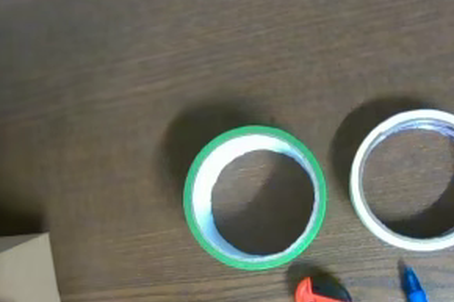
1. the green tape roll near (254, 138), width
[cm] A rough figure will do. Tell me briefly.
About 9 centimeters across.
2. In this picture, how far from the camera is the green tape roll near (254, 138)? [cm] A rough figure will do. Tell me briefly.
Somewhere near 32 centimeters.
